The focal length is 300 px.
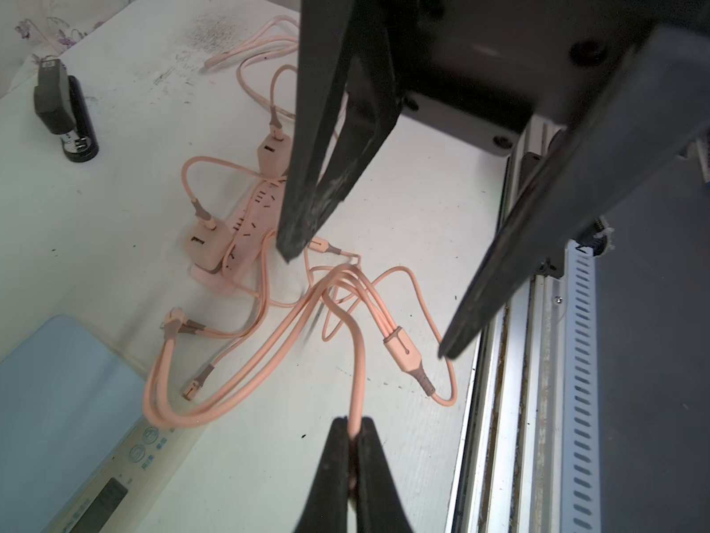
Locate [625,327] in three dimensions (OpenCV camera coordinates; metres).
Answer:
(0.348, 0.073, 0.384)

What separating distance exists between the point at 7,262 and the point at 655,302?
78.8 centimetres

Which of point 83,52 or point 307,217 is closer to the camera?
point 307,217

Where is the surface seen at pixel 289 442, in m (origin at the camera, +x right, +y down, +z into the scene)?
(-0.063, 0.158, 0.289)

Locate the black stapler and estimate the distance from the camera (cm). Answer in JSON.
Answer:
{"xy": [65, 119], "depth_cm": 34.7}

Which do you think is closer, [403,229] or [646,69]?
[646,69]

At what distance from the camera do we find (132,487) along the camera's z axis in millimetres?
247

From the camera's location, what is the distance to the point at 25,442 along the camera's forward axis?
0.780 feet

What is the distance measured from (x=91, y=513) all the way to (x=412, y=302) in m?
0.336

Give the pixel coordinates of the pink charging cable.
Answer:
(355, 392)

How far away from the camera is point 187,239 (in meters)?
0.282

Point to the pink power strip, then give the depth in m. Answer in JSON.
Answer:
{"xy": [238, 231], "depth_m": 0.339}

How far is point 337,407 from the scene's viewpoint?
0.308 m

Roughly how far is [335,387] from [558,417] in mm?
245

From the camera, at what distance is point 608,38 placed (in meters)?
0.063

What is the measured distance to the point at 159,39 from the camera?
1.625 feet

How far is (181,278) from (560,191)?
0.366 meters

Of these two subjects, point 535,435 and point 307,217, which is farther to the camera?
point 535,435

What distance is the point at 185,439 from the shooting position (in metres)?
0.265

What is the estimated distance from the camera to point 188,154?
0.408m
